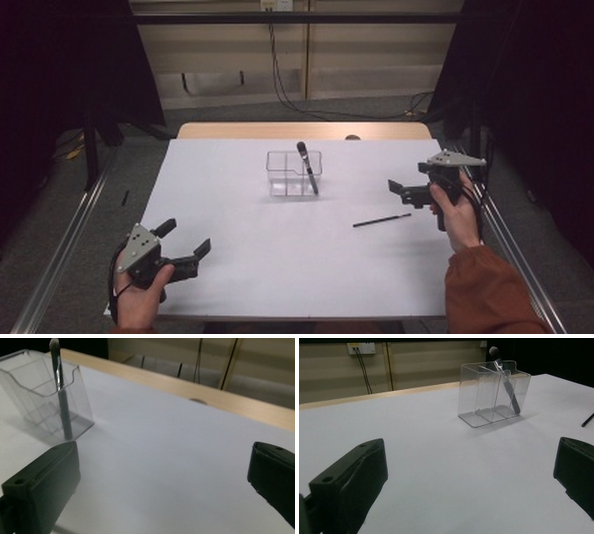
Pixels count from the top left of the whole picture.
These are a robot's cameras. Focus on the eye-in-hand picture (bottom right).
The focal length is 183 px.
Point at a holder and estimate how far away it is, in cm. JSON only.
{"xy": [492, 393], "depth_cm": 31.2}
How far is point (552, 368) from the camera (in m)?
1.054
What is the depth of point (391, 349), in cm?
136.6
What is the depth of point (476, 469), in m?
0.245
